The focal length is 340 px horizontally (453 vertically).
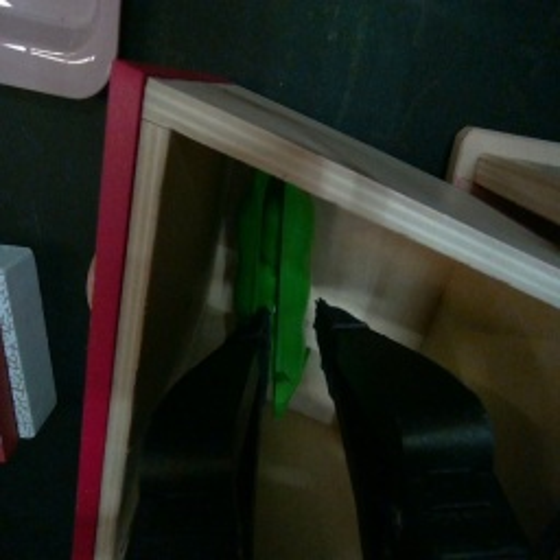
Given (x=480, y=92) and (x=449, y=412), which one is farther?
(x=480, y=92)

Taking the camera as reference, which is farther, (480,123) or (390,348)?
(480,123)

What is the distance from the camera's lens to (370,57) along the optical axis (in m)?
0.14

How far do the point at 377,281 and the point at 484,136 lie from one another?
0.06m

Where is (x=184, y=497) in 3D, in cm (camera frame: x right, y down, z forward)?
(-1.9, 3.3, 7.0)

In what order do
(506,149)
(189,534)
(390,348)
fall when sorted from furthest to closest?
(506,149)
(390,348)
(189,534)

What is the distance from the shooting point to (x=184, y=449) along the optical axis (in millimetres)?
70

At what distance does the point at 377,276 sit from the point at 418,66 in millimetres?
68

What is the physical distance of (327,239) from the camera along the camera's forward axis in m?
0.15

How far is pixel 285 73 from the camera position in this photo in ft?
0.45

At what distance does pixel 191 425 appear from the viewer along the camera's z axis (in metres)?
0.07

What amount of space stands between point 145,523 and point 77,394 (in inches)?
5.46

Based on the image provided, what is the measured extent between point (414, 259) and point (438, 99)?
0.05 metres

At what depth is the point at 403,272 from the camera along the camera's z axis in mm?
158

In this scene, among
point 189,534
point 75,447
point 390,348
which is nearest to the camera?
point 189,534

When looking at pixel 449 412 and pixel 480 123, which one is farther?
pixel 480 123

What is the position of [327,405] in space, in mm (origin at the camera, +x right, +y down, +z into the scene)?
(25, 48, 177)

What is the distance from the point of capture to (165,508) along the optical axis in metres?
0.07

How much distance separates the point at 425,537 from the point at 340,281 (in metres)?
0.10

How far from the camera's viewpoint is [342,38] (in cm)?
13.3

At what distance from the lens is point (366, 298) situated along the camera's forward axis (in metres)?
0.16

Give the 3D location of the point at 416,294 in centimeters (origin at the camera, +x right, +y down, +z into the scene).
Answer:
(6.5, 0.5, 16.1)
